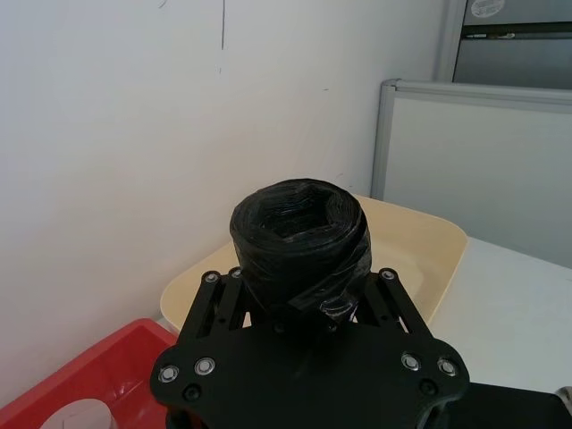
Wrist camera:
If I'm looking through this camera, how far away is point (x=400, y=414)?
0.088 metres.

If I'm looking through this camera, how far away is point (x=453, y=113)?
0.652 metres.

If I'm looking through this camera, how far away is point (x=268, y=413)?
0.090 metres.

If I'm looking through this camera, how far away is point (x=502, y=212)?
0.669 metres.

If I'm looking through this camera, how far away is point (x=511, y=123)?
0.605 metres.

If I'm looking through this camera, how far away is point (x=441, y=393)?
0.093 metres.

